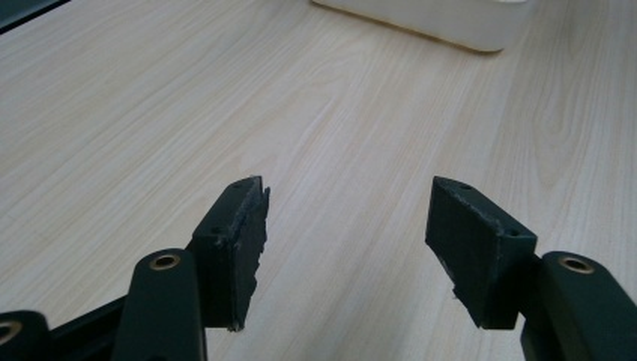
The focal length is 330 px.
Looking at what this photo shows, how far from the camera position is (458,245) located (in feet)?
0.281

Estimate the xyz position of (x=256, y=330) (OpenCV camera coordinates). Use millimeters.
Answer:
(-31, 74, 162)

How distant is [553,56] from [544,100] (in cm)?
6.3

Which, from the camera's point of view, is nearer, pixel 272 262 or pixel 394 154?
pixel 272 262

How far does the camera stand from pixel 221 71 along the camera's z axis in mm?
291

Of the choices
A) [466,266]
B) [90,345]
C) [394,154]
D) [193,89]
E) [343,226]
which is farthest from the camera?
[193,89]

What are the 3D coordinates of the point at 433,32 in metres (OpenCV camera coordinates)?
(0.104, -0.135, 0.294)

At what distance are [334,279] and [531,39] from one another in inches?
11.36

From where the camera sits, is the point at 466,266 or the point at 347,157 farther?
the point at 347,157

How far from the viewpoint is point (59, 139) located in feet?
0.816

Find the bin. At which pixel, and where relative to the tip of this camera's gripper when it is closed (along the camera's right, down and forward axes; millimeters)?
(452, 23), offset (106, -142, 164)

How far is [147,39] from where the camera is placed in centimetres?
32.9

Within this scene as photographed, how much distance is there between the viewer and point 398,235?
18.9 centimetres

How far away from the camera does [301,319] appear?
0.537ft

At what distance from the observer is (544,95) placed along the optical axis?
0.831 ft

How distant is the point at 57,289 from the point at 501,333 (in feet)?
0.766

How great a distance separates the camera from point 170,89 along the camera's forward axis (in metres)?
0.280

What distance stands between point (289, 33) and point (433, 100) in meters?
0.160
